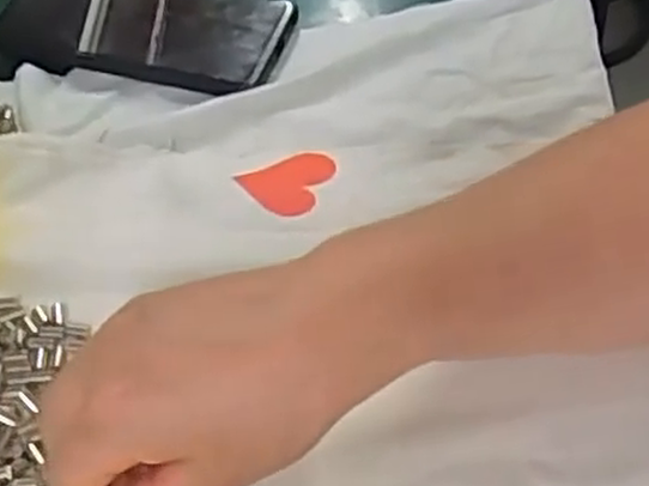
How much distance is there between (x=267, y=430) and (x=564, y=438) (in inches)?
4.77

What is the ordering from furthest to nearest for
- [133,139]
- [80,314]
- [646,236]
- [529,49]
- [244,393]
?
[529,49], [133,139], [80,314], [646,236], [244,393]

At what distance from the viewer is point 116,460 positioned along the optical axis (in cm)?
27.1

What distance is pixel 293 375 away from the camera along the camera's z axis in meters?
0.272

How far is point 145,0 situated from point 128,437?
1.044 ft

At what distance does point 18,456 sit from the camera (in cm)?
33.4

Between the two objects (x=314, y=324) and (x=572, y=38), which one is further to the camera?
(x=572, y=38)

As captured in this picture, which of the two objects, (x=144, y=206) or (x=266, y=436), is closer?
(x=266, y=436)

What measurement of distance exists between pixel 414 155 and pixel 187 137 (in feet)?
0.368

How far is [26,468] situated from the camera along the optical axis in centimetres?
33.1

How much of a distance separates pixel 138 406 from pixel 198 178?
185 millimetres

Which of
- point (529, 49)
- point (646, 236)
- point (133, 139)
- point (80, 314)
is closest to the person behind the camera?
point (646, 236)

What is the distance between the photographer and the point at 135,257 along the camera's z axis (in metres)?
0.402

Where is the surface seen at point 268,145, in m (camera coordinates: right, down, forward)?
(-0.028, -0.048, 0.447)

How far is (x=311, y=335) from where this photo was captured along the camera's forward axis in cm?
27.5

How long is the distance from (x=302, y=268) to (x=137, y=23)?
0.270 meters

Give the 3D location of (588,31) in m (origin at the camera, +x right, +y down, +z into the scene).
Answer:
(0.141, -0.113, 0.492)

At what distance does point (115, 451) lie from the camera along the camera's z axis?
269mm

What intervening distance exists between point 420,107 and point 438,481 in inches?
8.14

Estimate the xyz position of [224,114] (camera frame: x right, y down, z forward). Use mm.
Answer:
(-50, -64, 454)

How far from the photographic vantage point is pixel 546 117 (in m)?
0.447

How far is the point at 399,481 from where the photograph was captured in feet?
1.059
